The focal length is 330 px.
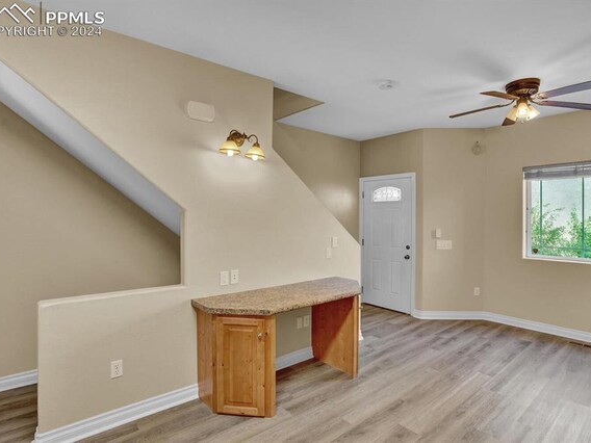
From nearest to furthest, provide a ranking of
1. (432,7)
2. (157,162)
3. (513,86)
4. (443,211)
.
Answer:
(432,7) → (157,162) → (513,86) → (443,211)

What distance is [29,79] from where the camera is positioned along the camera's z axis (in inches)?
82.0

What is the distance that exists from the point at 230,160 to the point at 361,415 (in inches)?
89.5

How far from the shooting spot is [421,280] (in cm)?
475

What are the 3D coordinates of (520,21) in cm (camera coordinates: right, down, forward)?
(148, -131, 213)

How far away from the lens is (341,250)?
12.6 ft

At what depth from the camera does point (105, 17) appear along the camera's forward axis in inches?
86.5

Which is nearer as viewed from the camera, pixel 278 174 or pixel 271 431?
pixel 271 431

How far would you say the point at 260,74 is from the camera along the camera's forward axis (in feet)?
9.88

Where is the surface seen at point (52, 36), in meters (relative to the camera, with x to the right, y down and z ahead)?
(-1.53, -1.17, 2.16)

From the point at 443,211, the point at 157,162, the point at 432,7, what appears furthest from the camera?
the point at 443,211

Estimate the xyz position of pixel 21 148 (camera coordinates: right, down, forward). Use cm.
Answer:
(-227, -61, 283)

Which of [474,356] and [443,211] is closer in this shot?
[474,356]

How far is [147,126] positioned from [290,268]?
1.79 meters

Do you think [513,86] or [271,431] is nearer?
[271,431]

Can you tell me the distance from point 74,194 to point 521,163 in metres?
5.16

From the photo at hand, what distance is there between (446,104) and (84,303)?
3929mm

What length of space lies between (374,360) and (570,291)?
2670mm

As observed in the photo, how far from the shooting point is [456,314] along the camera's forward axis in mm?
4710

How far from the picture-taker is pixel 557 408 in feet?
8.21

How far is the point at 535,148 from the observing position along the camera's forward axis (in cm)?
418

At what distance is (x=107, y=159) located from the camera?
8.62 feet

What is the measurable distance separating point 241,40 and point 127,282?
2.47 metres
